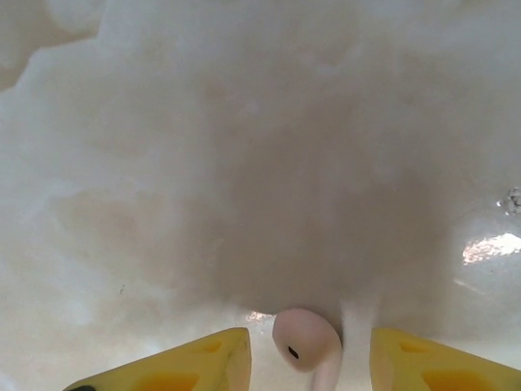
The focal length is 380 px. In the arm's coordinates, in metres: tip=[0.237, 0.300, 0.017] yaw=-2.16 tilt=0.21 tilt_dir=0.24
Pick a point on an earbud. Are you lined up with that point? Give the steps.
Earbud: at (306, 341)
Where the gripper would land: (313, 336)
Gap right in the picture ≈ -0.001 m
Gap up in the picture ≈ -0.002 m
Picture right, in the arm's axes = (cos(yaw), sin(yaw)) = (cos(-2.16), sin(-2.16)) = (-0.556, -0.831)
Picture up, in the arm's axes = (-sin(yaw), cos(yaw)) = (0.831, -0.556)
Move = gap right · picture right + gap up · picture up = -0.001 · (-0.556, -0.831) + (-0.002) · (0.831, -0.556) = (-0.001, 0.002) m
Target = tip + move = (0.237, 0.300) + (-0.001, 0.002) = (0.236, 0.302) m
Length of the move = √((-0.001)² + 0.002²) = 0.002 m
Lined up (within 0.02 m)? 0.002 < 0.02, so yes
